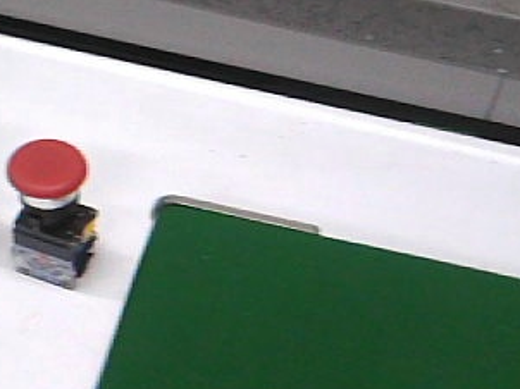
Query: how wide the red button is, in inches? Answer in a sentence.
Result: Width-wise, the red button comes in at 1.4 inches.
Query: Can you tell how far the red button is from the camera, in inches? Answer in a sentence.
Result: From where the picture was taken, the red button is about 15.8 inches away.
